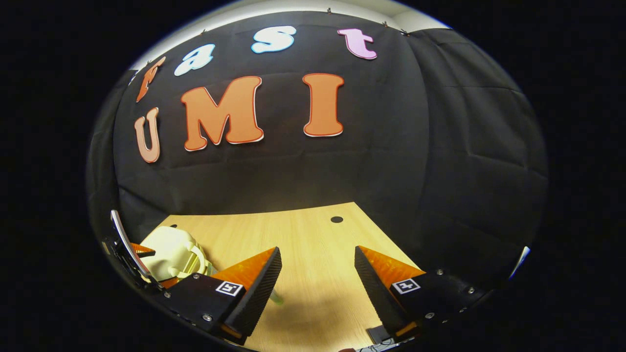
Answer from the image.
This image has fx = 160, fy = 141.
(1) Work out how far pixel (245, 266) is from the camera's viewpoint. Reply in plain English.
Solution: It's about 0.102 metres away.
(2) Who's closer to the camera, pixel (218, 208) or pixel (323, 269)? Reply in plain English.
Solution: That would be pixel (323, 269).
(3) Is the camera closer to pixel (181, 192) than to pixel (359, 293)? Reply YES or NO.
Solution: NO
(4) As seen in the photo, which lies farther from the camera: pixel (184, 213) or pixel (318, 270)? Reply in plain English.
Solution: I think pixel (184, 213).
